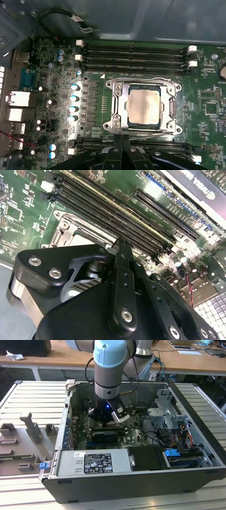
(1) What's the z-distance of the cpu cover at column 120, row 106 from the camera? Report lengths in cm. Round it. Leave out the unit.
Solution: 18
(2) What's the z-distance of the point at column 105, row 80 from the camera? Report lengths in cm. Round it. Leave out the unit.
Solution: 19
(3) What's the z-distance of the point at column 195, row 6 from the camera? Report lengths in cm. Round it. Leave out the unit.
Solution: 13
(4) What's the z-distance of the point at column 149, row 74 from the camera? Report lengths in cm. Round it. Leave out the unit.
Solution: 19
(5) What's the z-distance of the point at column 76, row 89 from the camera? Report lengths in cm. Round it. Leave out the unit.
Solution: 18
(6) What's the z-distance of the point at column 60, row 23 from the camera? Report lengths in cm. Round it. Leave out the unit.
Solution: 17
